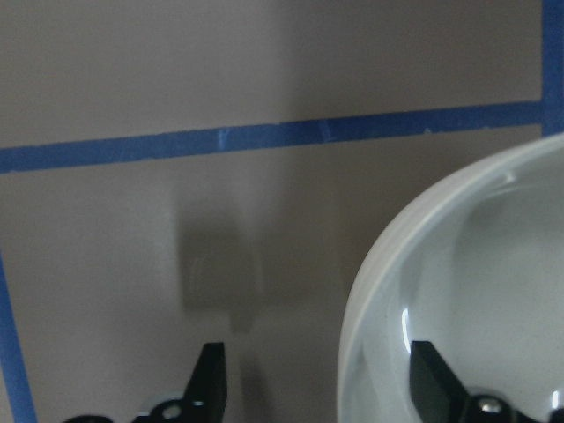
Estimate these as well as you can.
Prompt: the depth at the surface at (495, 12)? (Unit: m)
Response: The distance between the lens and the surface at (495, 12) is 0.162 m.

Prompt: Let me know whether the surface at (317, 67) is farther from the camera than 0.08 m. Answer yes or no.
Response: Yes

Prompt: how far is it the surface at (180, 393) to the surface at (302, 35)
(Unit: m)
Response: A straight line from the surface at (180, 393) to the surface at (302, 35) would be 0.159 m long.

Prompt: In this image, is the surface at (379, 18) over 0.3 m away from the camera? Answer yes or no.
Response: No

